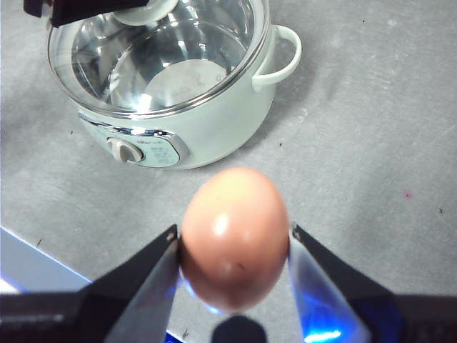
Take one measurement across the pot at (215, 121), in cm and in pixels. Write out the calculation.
Actual size ≈ 22.1 cm
Opposite edges: (75, 103), (297, 64)
Apparent size = √((297 − 75)² + (103 − 64)²) = 225 px
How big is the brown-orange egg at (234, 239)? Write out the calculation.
Actual size ≈ 5.3 cm
Opposite edges: (232, 312), (236, 167)
Apparent size = √((236 − 232)² + (312 − 167)²) = 145 px
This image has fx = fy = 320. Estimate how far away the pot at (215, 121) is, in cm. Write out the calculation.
Distance from the camera = focal length × actual size / apparent size = 320 × 22.1 / 225 = 31.4 cm
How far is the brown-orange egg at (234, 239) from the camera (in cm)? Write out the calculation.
Distance from the camera = focal length × actual size / apparent size = 320 × 5.3 / 145 = 11.7 cm
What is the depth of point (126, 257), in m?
0.39
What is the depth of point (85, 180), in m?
0.43
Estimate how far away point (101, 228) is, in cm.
40.4
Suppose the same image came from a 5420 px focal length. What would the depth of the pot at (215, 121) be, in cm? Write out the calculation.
Distance from the camera = focal length × actual size / apparent size = 5420 × 22.1 / 225 = 532.4 cm
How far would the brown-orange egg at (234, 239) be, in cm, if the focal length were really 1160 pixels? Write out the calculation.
Distance from the camera = focal length × actual size / apparent size = 1160 × 5.3 / 145 = 42.4 cm
